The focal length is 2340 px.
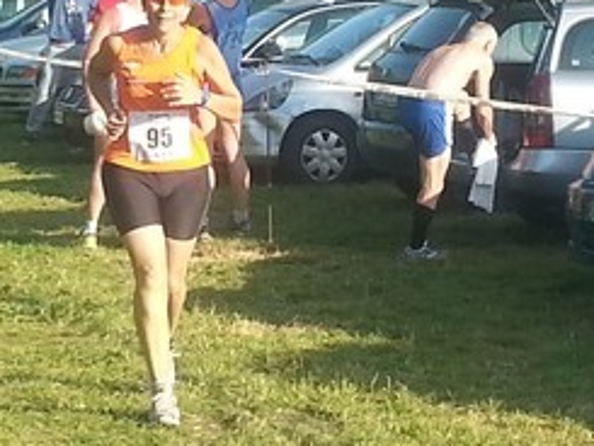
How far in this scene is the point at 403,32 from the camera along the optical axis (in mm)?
16869

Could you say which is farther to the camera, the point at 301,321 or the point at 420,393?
the point at 301,321

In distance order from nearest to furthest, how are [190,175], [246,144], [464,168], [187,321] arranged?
[190,175] < [187,321] < [464,168] < [246,144]

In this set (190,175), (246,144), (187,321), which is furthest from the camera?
(246,144)

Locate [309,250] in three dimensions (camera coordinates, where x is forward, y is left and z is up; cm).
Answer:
(1432, -7, -17)

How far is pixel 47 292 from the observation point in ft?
40.8

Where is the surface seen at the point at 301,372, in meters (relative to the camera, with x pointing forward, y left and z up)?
(10.09, -0.02, -0.64)

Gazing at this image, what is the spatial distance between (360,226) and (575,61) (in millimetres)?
2363

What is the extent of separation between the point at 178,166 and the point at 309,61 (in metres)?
8.94

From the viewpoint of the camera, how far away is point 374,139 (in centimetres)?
1543

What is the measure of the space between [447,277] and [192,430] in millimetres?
4393

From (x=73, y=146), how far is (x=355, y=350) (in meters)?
11.1

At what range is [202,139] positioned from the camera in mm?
9226

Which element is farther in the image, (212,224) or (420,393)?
(212,224)

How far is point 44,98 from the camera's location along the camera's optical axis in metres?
21.8

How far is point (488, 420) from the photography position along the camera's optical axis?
29.7ft

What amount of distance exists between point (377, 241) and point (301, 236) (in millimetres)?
552

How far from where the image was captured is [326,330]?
11.3m

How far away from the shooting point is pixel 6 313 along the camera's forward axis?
464 inches

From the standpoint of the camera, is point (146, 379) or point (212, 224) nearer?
point (146, 379)

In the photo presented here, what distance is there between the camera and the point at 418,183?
14.7 m

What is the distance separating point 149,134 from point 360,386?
4.95ft

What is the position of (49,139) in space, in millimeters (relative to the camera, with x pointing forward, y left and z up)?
(23141, 2452, 829)
